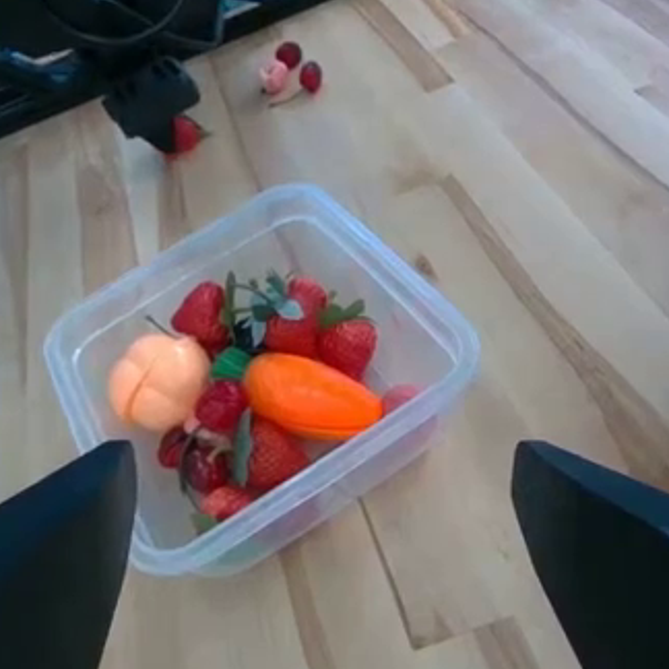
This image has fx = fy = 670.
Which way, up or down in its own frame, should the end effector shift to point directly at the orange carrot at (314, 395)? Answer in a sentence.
To aim directly at the orange carrot at (314, 395), the end effector must shift, in its own frame, down.

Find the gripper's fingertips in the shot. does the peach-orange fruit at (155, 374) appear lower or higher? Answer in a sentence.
In the shot, the peach-orange fruit at (155, 374) appears higher than the gripper's fingertips.

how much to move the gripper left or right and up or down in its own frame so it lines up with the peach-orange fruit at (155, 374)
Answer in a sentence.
Go 7.5 cm to the left and 7.3 cm down.

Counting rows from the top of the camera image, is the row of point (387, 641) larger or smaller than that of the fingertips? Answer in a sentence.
The row number is larger for point (387, 641).

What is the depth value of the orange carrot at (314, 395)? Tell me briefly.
31.8 cm.

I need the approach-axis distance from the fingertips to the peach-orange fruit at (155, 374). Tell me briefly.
22.1 cm forward.

